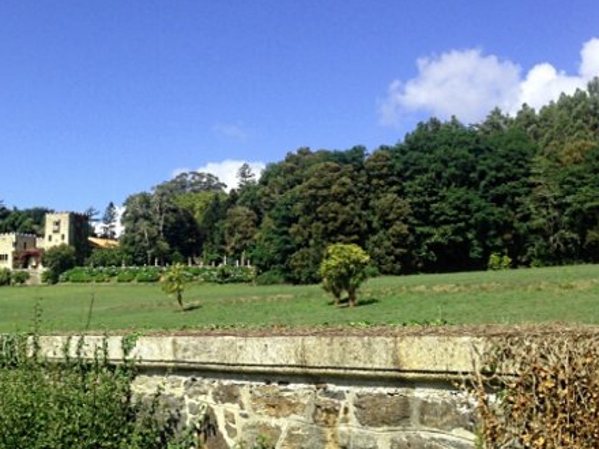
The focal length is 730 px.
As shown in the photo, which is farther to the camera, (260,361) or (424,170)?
(424,170)

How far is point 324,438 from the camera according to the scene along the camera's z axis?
4.70 meters

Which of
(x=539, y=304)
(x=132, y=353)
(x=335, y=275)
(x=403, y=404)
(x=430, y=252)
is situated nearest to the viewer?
(x=403, y=404)

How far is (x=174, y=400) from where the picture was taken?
18.7ft

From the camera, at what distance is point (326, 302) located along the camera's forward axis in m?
32.2

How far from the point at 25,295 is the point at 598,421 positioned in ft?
197

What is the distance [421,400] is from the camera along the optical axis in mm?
4197

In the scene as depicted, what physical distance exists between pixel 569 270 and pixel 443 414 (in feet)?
123

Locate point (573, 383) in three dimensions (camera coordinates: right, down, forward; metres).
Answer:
(1.29, 0.75, 3.52)

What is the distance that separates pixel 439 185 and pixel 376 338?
55817mm

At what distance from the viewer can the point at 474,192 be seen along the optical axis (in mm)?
57788

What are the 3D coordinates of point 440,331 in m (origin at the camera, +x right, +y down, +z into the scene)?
(0.92, 0.70, 4.86)

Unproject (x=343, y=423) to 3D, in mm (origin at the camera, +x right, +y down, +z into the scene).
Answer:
(275, 1246, 4604)

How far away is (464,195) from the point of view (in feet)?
186

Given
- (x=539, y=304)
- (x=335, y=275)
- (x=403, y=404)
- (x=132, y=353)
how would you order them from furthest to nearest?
(x=335, y=275)
(x=539, y=304)
(x=132, y=353)
(x=403, y=404)

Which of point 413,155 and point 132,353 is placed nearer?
point 132,353

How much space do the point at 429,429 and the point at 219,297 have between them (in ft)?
127

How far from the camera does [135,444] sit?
17.6 ft

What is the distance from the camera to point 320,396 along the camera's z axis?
473 cm

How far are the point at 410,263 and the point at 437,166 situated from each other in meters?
8.77

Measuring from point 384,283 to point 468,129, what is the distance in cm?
3117

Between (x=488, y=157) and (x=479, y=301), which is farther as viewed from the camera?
(x=488, y=157)

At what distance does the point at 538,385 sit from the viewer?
3630 mm
